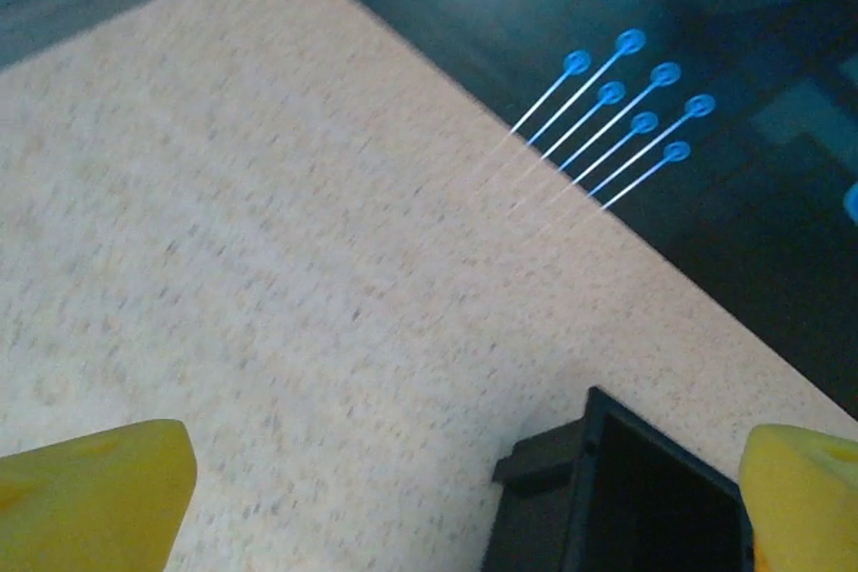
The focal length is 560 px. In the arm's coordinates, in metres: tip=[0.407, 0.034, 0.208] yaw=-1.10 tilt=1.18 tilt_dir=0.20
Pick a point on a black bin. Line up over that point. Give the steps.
Black bin: at (642, 505)
Where the gripper would land: (203, 560)
Gap right in the picture ≈ 0.236 m
Gap up in the picture ≈ 0.043 m
Picture right, in the arm's axes = (cos(yaw), sin(yaw)) = (cos(-1.10), sin(-1.10)) = (0.454, -0.891)
Picture up, in the arm's axes = (-sin(yaw), cos(yaw)) = (0.891, 0.454)
Move = gap right × picture right + gap up × picture up = 0.236 × (0.454, -0.891) + 0.043 × (0.891, 0.454) = (0.145, -0.191) m
New position = tip + move = (0.407, 0.034) + (0.145, -0.191) = (0.552, -0.157) m
Distance to move = √(0.145² + (-0.191)²) = 0.240 m
Lined up already (within 0.02 m)? 0.240 ≥ 0.02, so no
